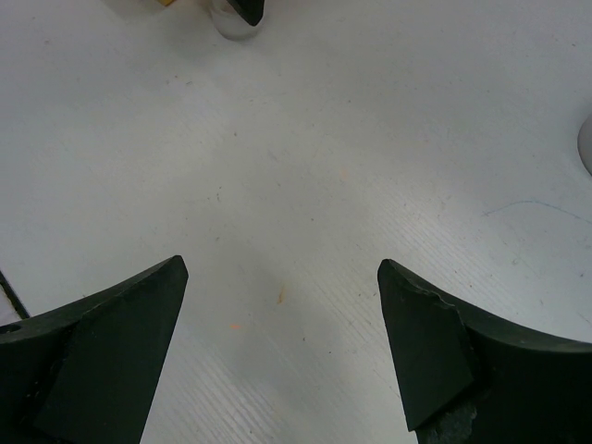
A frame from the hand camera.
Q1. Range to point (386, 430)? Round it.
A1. 23 centimeters

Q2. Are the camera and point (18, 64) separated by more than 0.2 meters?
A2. yes

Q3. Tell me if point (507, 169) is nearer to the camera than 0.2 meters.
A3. no

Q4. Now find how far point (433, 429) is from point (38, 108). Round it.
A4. 37 centimeters

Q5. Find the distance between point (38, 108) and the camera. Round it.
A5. 31 centimeters

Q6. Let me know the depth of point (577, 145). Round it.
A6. 29 centimeters

